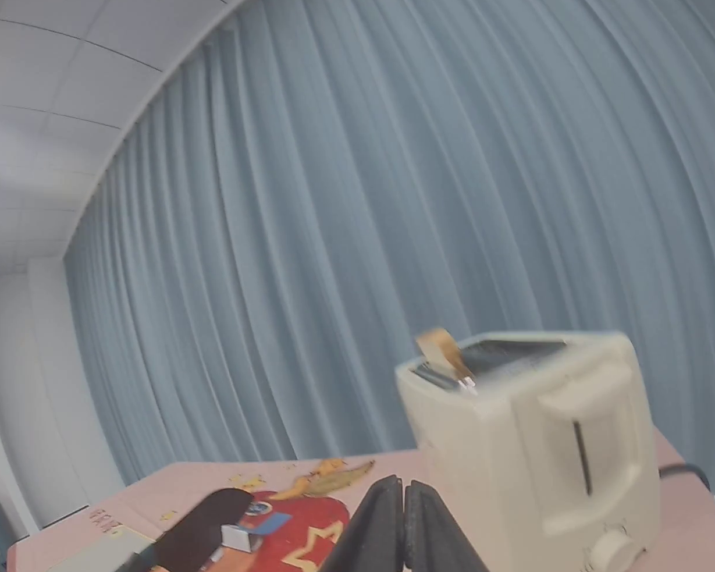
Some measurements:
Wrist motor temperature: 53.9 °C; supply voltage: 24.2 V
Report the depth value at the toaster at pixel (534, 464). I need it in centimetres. 11.4
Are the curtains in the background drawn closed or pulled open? The curtains are drawn closed.
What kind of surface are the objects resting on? They are resting on a pink tabletop with some printed patterns on it.
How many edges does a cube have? 12 edges
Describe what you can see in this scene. A cream-coloured toaster stands on the right of a pink table, with a piece of bread sticking out of the top. To its left are a red item with a yellow star outline and a dark, rounded object, and the dark gripper fingers show at the bottom. Long blue-grey curtains hang behind the table under a white panelled ceiling.
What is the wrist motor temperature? 53.9 °C
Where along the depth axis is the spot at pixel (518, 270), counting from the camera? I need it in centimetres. 77.7
